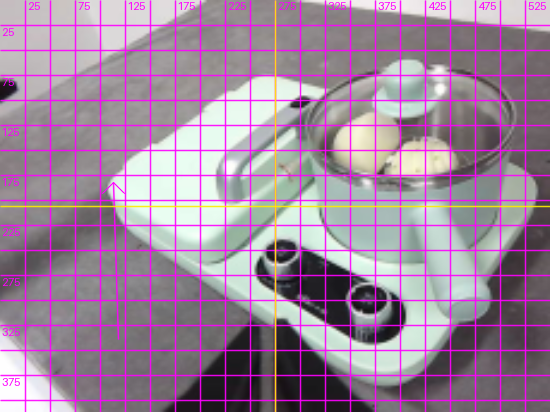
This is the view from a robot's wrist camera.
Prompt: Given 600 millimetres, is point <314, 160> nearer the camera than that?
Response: Yep.

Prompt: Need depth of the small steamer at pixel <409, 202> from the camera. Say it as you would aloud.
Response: Three hundred forty-five millimetres.

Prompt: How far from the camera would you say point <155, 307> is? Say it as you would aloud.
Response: Four hundred seventy-three millimetres.

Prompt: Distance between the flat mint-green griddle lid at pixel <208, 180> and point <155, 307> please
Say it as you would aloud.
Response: One hundred thirty-six millimetres.

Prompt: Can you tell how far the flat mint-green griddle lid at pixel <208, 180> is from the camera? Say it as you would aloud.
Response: Four hundred sixty-two millimetres.

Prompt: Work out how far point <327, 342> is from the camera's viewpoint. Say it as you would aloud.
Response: Three hundred fifty-three millimetres.

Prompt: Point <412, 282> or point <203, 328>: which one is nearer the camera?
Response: Point <412, 282>.

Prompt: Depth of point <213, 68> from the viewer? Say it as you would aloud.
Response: Eight hundred thirty-five millimetres.

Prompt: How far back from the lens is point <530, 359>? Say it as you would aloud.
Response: Three hundred seventy-four millimetres.

